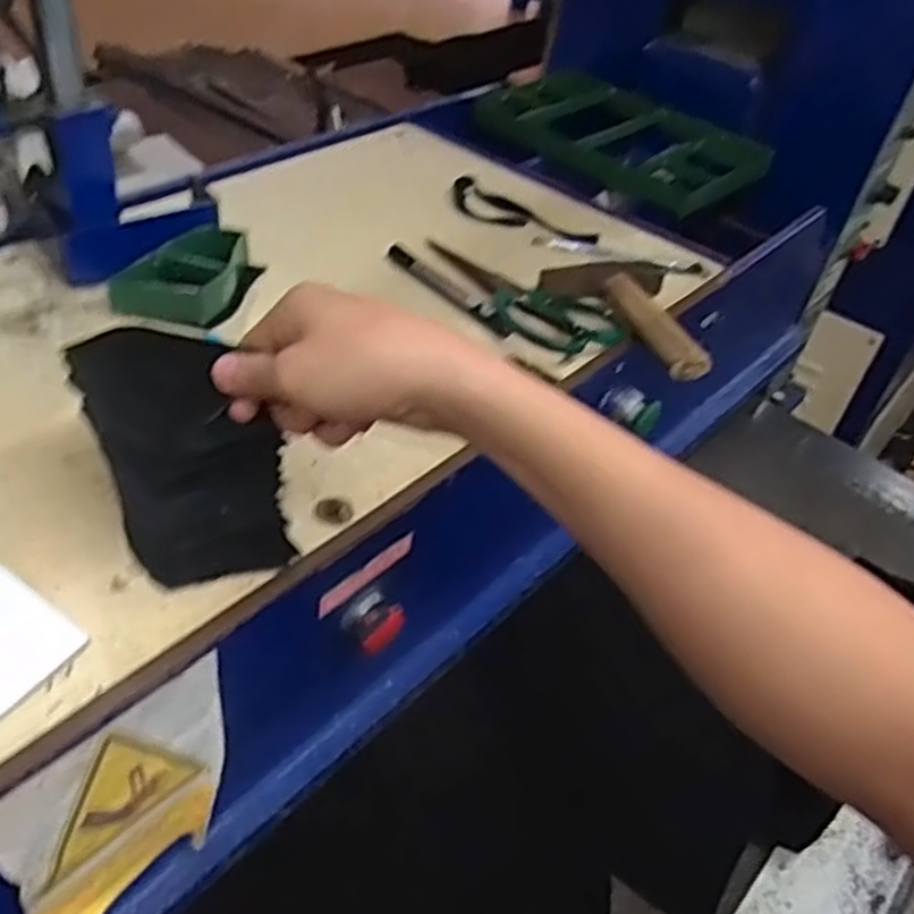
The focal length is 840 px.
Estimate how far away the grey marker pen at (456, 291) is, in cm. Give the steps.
Opposite edges: (388, 248), (509, 331)
Actual size across the line of sight ≈ 12.2 cm
Apparent size = √((509 − 388)² + (331 − 248)²) = 147 px
Depth = focal length × actual size ÷ apparent size = 840 × 12.2 ÷ 147 = 69.7 cm
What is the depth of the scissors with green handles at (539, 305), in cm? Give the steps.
Opposite edges: (428, 245), (613, 313)
Actual size across the line of sight ≈ 16.6 cm
Apparent size = √((613 − 428)² + (313 − 245)²) = 197 px
Depth = focal length × actual size ÷ apparent size = 840 × 16.6 ÷ 197 = 70.8 cm
